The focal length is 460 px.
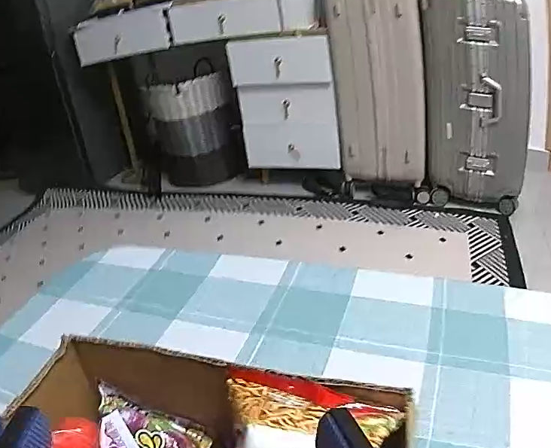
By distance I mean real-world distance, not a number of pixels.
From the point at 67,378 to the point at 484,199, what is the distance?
6.615ft

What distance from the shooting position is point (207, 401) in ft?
0.816

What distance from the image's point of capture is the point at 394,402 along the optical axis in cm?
21.0

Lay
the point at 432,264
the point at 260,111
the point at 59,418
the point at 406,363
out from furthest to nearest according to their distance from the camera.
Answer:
the point at 260,111
the point at 432,264
the point at 406,363
the point at 59,418

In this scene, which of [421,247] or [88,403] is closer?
[88,403]

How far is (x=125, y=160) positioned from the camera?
7.307ft

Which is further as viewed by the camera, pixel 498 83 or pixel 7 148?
pixel 7 148

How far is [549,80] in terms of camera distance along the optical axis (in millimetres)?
2025

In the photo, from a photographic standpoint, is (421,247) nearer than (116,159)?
Yes

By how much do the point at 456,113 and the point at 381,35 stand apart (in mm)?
433

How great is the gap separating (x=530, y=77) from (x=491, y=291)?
5.248ft

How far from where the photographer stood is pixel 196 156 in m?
2.127

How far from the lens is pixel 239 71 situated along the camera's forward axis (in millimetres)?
1976

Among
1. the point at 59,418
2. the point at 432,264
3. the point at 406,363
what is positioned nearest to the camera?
the point at 59,418

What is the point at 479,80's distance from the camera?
170.5 centimetres

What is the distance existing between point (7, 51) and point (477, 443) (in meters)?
2.235

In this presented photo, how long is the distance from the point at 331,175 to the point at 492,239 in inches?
31.44

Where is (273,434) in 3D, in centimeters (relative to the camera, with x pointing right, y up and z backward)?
(0.1, -8.6, -17.8)

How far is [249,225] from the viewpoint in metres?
1.796

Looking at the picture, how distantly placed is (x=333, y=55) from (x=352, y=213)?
0.659m

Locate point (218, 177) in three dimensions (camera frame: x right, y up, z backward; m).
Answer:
(-0.270, 0.227, -2.230)

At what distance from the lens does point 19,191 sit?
2.315 metres

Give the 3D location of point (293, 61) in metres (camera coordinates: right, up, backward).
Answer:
(0.096, 0.693, -1.896)
